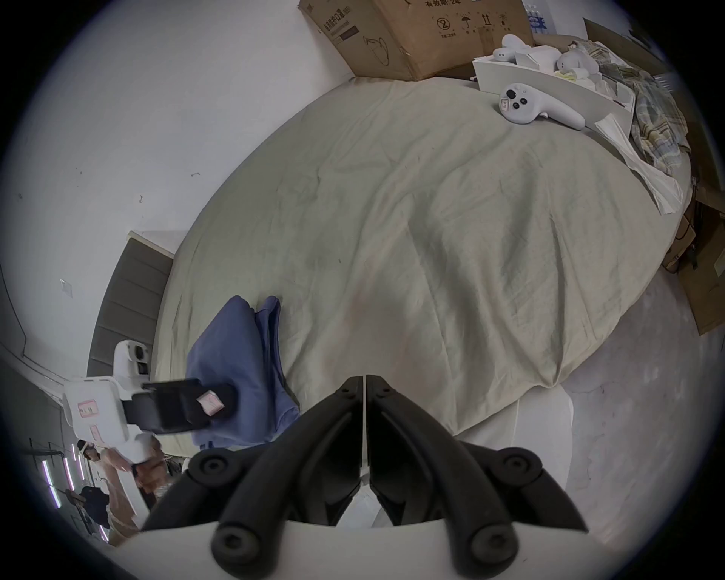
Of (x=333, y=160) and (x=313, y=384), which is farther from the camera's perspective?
(x=333, y=160)

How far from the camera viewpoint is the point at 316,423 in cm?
6.2

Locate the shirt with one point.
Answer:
(239, 366)

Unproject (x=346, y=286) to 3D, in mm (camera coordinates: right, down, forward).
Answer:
(-15, -4, 211)

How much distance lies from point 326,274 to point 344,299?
42 mm

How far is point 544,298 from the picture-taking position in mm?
119

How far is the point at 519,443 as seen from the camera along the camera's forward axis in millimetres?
93

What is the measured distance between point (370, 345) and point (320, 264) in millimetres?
113

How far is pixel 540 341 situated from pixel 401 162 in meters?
0.25

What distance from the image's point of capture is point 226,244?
1.431 feet

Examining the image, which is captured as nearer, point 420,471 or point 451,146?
point 420,471

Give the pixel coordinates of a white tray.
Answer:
(549, 78)

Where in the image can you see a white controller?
(526, 103)

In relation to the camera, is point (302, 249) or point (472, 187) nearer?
point (472, 187)

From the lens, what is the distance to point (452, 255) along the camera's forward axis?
0.17 metres

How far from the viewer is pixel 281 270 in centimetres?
27.7

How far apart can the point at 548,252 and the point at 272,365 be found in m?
0.28

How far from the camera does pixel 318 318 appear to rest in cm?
21.5

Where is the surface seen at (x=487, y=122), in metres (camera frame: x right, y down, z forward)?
(0.173, -0.231, 0.202)

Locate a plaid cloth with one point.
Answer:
(657, 119)

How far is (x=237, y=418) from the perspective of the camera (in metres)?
0.17
